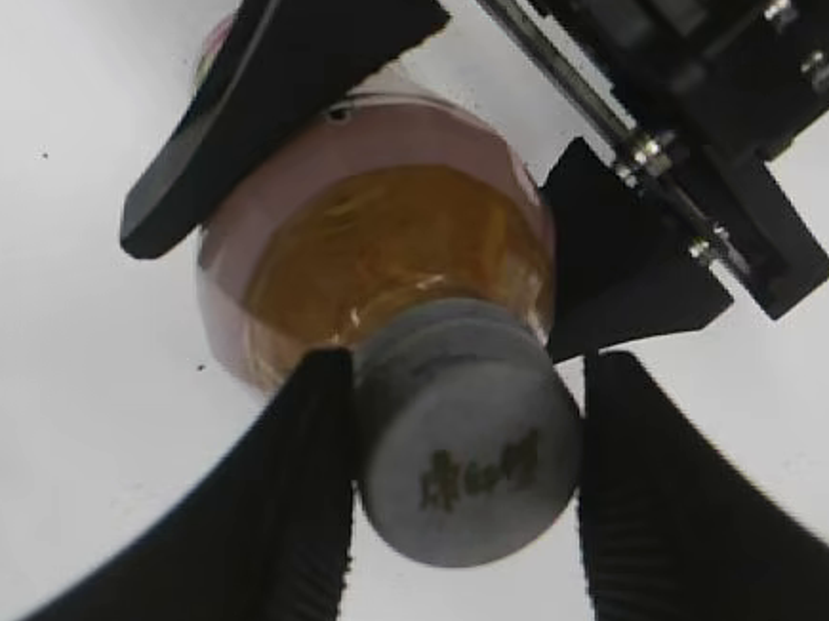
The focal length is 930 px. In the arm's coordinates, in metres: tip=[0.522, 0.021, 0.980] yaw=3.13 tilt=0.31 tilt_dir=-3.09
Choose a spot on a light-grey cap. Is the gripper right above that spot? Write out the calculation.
Light-grey cap: at (465, 444)
Spot straight below the gripper: (472, 427)
Error right in the picture ≈ -0.005 m
Error up in the picture ≈ 0.005 m
Picture right, in the arm's axes = (cos(yaw), sin(yaw)) = (cos(3.13), sin(3.13)) = (-1.000, 0.012)
Picture up, in the arm's axes = (-sin(yaw), cos(yaw)) = (-0.012, -1.000)
Move = error right × picture right + error up × picture up = -0.005 × (-1.000, 0.012) + 0.005 × (-0.012, -1.000) = (0.005, -0.005) m
New position = tip + move = (0.522, 0.021) + (0.005, -0.005) = (0.527, 0.016) m
Distance to move = √(0.005² + (-0.005)²) = 0.007 m
Lined up (within 0.02 m)? 0.007 < 0.02, so yes
